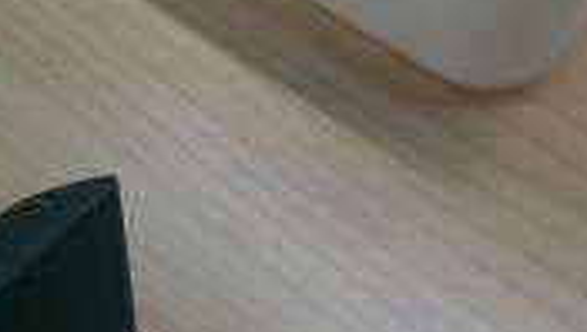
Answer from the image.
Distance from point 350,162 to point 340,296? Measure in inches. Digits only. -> 1.3
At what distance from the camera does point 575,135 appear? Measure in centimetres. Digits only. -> 17.0
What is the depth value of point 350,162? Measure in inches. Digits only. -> 6.7
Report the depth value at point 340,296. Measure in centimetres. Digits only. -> 15.3
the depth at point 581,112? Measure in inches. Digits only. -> 6.8
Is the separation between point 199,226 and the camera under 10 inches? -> yes
